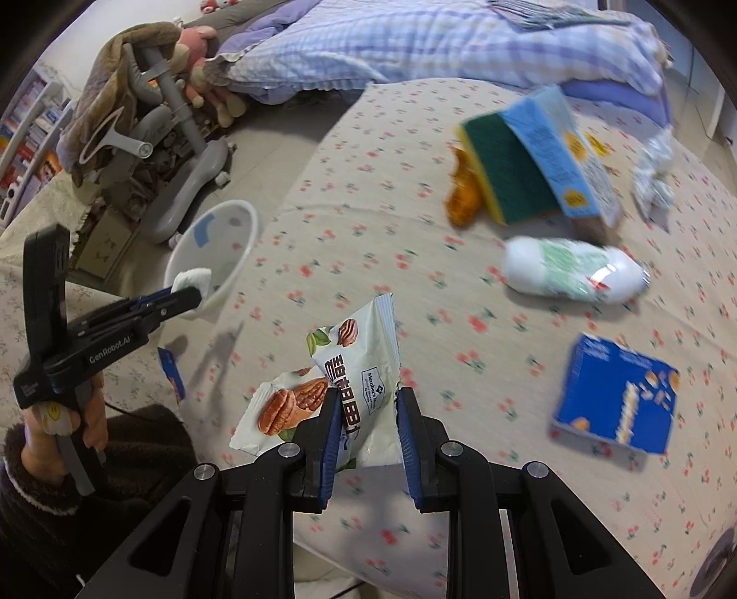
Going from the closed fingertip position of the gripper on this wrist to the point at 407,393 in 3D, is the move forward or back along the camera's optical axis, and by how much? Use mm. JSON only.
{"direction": "back", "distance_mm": 20}

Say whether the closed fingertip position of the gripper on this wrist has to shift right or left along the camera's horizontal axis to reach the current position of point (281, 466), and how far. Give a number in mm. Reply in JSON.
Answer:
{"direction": "left", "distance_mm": 26}

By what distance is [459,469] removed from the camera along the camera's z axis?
6.7cm

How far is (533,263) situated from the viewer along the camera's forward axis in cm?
15.9

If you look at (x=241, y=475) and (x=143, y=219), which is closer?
(x=241, y=475)

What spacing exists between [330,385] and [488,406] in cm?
10.4

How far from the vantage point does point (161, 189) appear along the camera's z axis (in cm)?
117.7

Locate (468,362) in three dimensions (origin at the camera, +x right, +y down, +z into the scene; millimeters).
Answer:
(64, 25, 179)

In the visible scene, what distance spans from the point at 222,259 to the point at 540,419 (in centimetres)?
50.8

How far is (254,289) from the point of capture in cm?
26.9

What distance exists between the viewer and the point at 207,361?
0.262 m

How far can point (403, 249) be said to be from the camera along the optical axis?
0.223 metres

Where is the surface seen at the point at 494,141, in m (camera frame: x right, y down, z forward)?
(0.089, -0.131, 0.159)

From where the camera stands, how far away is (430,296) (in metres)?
0.202

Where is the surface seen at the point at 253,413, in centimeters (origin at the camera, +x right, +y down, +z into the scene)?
(-6.2, 4.7, 13.6)

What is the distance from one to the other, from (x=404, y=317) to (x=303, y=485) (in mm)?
152

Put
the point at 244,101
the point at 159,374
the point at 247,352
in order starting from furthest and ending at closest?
the point at 244,101
the point at 159,374
the point at 247,352

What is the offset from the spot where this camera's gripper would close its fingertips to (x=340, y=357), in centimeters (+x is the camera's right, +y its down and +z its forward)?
(-1.5, -2.2, -0.1)

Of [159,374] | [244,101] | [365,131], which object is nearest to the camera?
[365,131]

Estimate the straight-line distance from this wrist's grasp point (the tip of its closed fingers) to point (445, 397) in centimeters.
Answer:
6.7

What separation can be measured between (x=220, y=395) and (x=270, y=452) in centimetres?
19.7

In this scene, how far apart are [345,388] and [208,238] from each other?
41.9cm

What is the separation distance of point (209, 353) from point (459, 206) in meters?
0.277

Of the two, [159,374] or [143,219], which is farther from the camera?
[143,219]

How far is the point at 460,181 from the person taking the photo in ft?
0.679

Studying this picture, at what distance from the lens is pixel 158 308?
0.556ft

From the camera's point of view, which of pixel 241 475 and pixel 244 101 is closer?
pixel 241 475
